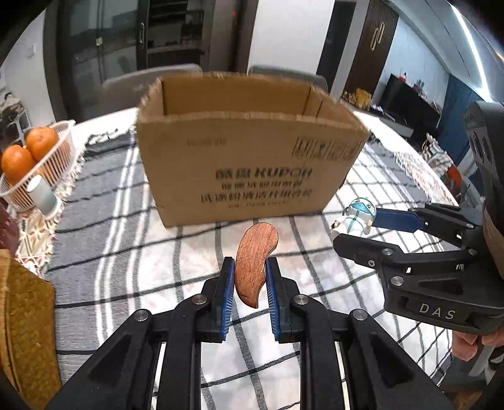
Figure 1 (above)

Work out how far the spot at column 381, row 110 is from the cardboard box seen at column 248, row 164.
325.2cm

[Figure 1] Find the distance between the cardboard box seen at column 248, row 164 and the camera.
17.5cm

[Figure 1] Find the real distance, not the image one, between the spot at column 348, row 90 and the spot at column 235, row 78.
290.4cm

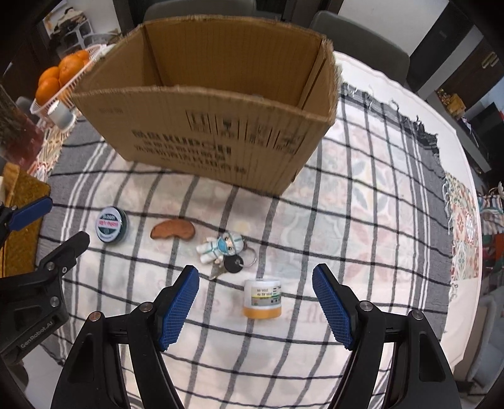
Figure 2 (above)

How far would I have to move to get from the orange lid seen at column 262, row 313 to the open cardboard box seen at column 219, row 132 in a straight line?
16.4cm

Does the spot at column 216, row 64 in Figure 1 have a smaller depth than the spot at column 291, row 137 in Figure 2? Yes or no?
No

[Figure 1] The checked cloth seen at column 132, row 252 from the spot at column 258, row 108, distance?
27.1cm

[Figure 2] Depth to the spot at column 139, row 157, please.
21.2cm

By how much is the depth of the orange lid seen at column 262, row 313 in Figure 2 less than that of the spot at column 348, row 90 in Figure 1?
196.4cm

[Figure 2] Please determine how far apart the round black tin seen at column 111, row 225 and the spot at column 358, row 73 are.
60.8cm

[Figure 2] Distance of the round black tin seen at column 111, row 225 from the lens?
19.3cm

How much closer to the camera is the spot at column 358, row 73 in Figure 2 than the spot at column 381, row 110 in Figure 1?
181.1cm

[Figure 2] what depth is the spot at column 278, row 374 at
18.9cm

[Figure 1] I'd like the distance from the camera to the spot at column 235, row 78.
22.1cm

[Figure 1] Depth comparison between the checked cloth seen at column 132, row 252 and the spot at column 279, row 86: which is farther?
The spot at column 279, row 86

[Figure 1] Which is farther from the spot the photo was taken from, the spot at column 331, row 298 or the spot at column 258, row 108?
The spot at column 258, row 108

